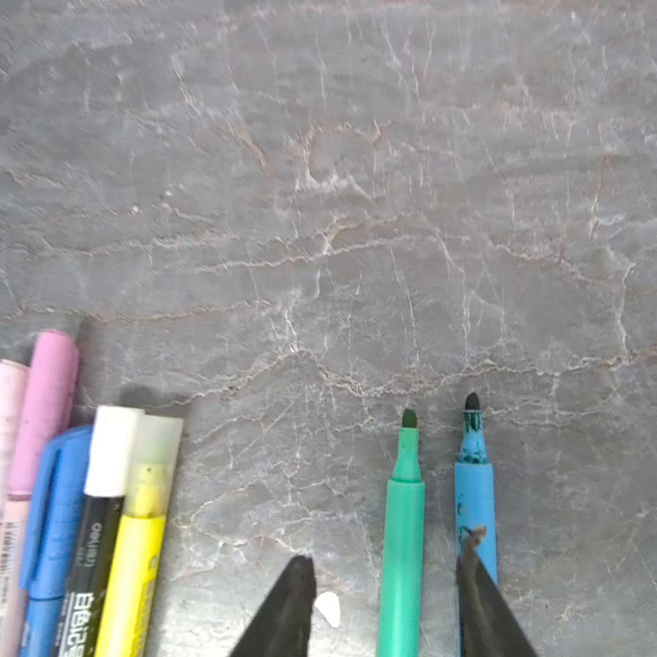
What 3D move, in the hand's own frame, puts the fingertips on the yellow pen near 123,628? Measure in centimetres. left 9.1 centimetres, down 6.2 centimetres, forward 2.8 centimetres
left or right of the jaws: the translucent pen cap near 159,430 left
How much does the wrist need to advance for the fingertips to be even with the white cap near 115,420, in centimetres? 6.8 centimetres
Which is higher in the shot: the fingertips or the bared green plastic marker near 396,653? the fingertips
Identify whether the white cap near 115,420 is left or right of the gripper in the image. left
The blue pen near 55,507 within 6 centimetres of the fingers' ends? no
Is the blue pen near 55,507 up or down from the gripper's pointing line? down
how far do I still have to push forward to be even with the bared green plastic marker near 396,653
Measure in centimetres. 2.2 centimetres
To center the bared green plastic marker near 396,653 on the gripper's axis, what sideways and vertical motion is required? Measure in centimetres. right 0.7 centimetres, down 6.9 centimetres
